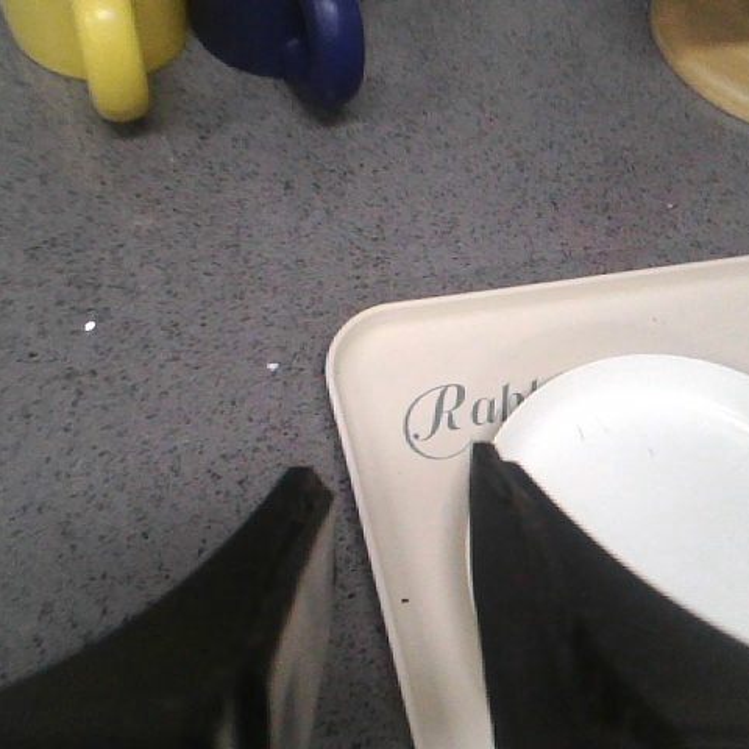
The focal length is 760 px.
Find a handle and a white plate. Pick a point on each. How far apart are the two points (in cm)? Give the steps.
Handle: pixel (105, 35), depth ≈ 32.3 cm
White plate: pixel (718, 487), depth ≈ 32.1 cm
Difference in the image plane ≈ 31.8 cm
Depth difference = 32.3 − 32.1 = 0.2 cm
Straight-line distance = √(difference in the image plane² + depth difference²) = √(31.8² + 0.2²) = 31.8 cm
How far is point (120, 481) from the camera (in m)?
0.286
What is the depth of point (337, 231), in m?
0.363
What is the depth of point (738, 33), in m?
0.479
